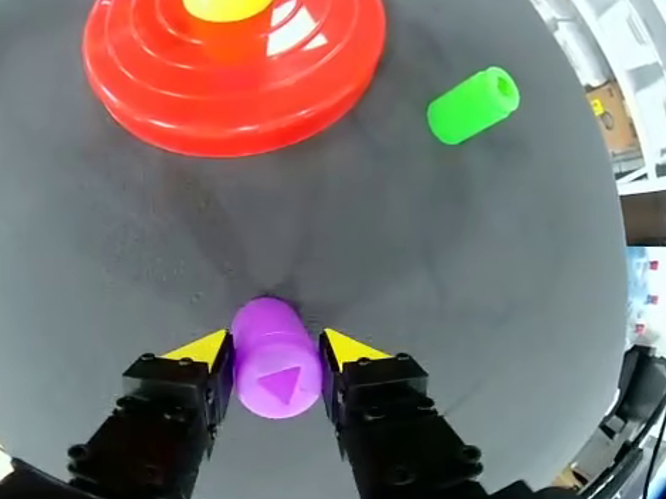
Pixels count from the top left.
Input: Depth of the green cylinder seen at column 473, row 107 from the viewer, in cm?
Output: The camera is 12.1 cm from the green cylinder seen at column 473, row 107.
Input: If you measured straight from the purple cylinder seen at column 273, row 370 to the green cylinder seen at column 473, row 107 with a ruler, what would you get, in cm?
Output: Looks like 14.0 cm.
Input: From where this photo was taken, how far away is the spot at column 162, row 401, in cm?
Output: Roughly 5.8 cm from the viewpoint.
